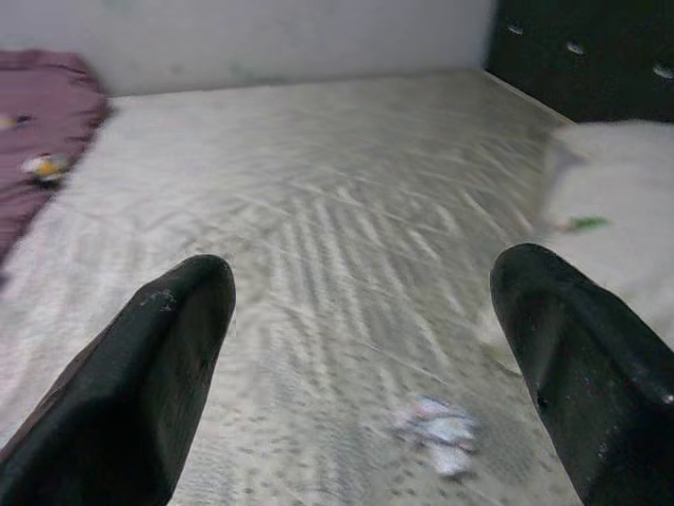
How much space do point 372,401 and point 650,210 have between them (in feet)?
1.302

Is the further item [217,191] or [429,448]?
[217,191]

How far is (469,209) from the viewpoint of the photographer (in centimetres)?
80.1

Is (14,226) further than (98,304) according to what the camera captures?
Yes

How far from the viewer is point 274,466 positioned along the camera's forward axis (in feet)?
1.409

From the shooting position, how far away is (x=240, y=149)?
1005 mm

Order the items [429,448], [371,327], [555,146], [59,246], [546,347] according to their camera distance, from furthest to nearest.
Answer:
[555,146]
[59,246]
[371,327]
[429,448]
[546,347]

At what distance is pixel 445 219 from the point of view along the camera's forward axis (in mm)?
772

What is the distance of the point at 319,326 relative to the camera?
57.3cm

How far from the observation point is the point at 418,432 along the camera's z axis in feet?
1.428

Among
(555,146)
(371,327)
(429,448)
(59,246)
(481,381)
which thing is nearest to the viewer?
(429,448)

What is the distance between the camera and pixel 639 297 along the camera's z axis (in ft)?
1.419

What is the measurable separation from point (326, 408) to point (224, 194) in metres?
0.516

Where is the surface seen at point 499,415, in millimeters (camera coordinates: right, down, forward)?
(172, 175, 466)

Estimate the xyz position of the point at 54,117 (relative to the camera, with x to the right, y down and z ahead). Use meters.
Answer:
(-0.716, -0.344, 1.064)

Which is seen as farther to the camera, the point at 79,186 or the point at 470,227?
the point at 79,186

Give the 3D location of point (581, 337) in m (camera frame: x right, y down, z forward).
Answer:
(0.039, 0.013, 0.069)

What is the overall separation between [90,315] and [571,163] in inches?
30.25

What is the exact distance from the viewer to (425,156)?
972 millimetres

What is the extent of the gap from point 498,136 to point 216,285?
1.094 meters

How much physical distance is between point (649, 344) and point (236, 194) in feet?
2.736

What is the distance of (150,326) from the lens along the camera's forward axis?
67 mm

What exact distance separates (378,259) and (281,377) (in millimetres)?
256
